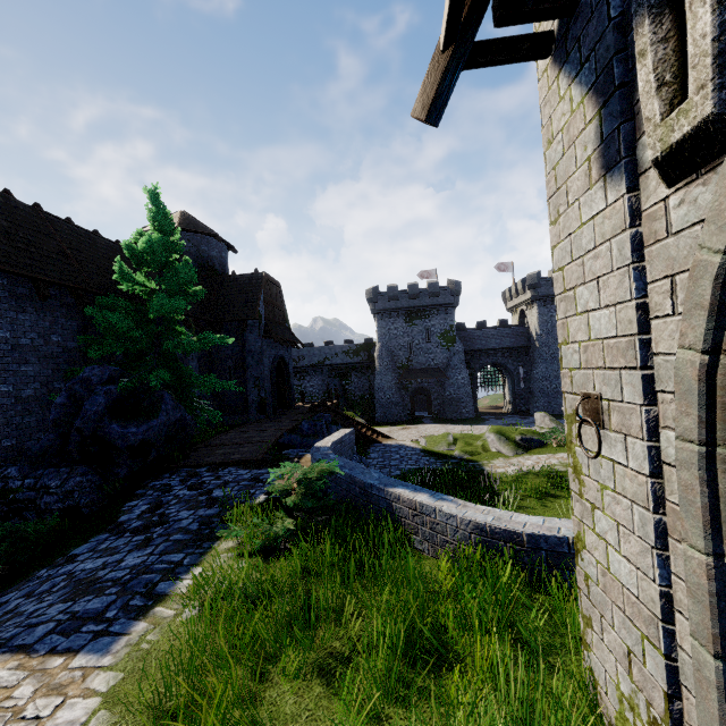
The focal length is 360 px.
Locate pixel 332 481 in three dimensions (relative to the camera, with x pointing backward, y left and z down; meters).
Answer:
(-7.61, 0.63, 2.48)

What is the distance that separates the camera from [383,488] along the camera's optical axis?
5.97 metres

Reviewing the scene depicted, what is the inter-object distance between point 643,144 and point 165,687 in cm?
501

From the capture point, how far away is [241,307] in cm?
2142

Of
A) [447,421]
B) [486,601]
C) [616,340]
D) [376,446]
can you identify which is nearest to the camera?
[616,340]

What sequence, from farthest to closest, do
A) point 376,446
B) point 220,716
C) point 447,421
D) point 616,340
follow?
point 447,421 > point 376,446 > point 220,716 > point 616,340

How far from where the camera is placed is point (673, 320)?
1.71 m

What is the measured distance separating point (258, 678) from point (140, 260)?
1305 centimetres

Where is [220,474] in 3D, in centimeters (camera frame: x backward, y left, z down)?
(-981, 385, 302)

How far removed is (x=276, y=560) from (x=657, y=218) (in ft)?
18.0

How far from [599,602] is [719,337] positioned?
7.15 feet

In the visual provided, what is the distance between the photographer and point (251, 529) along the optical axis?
5.66 metres

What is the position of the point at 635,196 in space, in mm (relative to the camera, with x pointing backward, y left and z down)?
(-1887, -1418, -864)

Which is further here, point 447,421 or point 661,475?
point 447,421

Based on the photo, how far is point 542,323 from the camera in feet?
147

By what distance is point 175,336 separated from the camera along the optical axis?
12.2 m

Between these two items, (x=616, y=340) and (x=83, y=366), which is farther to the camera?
(x=83, y=366)

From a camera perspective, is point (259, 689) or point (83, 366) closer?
point (259, 689)

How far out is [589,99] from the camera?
85.7 inches

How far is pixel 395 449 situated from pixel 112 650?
17.0 metres

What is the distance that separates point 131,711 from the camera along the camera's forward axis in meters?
2.87

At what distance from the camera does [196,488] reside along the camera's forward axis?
8633 millimetres

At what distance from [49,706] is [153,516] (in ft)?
15.4
